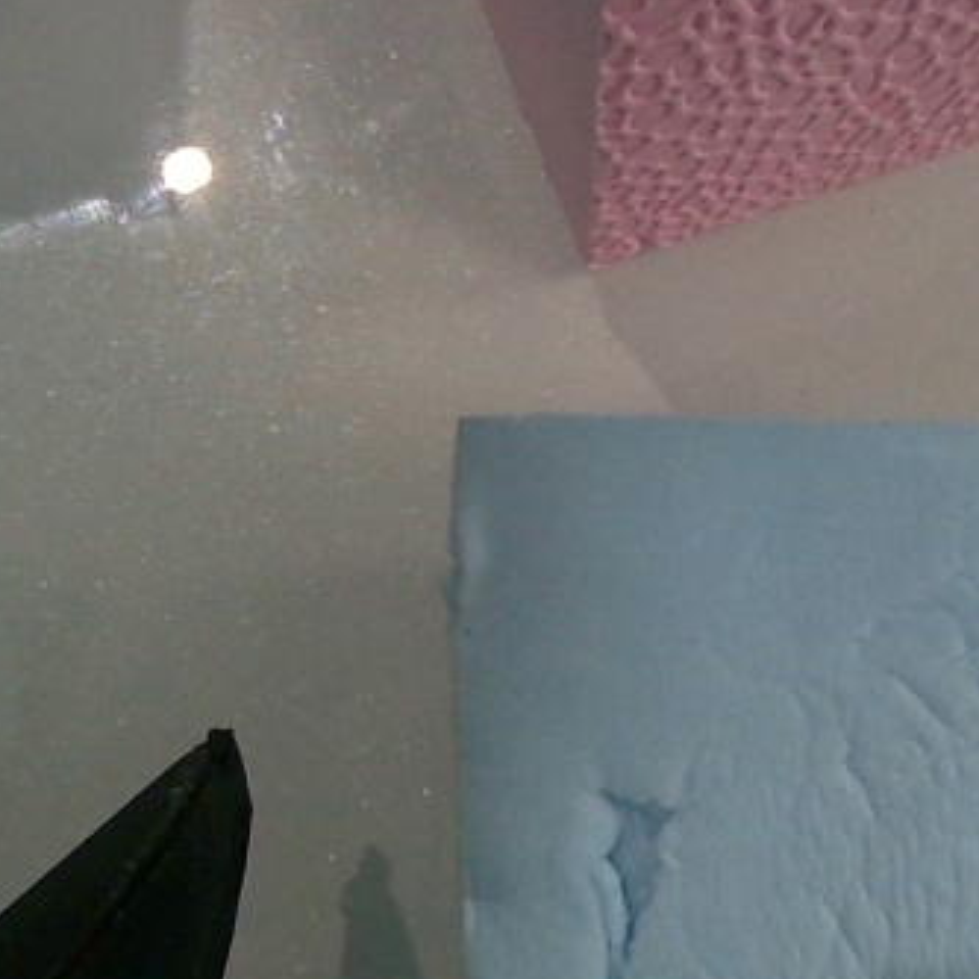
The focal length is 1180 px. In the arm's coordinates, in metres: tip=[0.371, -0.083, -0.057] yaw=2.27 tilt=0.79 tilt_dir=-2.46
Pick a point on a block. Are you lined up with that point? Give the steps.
Block: pixel (971, 783)
Where the gripper would land, going straight down: (690, 721)
Gap right in the image: about 0.010 m
Gap up in the image: about -0.005 m
Image right, in the arm's axes = (cos(yaw), sin(yaw)) = (cos(2.27), sin(2.27)) = (-0.644, 0.765)
Image up, in the arm's axes = (-sin(yaw), cos(yaw)) = (-0.765, -0.644)
Move = gap right * image right + gap up * image up = 0.010 * (-0.644, 0.765) + (-0.005) * (-0.765, -0.644) = (-0.003, 0.011) m
Target = tip + move = (0.371, -0.083) + (-0.003, 0.011) = (0.368, -0.072) m
Distance to move = sqrt((-0.003)^2 + 0.011^2) = 0.011 m
Lined up (within 0.02 m)? 0.011 < 0.02, so yes
